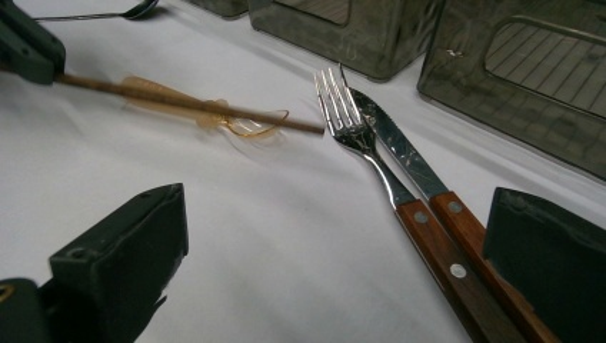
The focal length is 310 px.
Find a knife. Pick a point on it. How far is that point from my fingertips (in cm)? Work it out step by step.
Where the fingertips would meet: pixel (327, 189), depth: about 11.2 cm
Knife: pixel (463, 226), depth: about 13.5 cm
Ahead = object depth - fingertip depth = 13.5 - 11.2 = 2.3 cm
Right of the fingertips: about 6.1 cm
Down from the fingertips: about 1.7 cm
Distance = sqrt(ahead^2 + right^2 + down^2) = sqrt(2.3^2 + 6.1^2 + 1.7^2) = 6.7 cm
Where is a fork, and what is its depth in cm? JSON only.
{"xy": [489, 325], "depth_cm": 10.9}
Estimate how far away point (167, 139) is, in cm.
19.3
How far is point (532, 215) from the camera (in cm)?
6.9
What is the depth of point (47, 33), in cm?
18.3
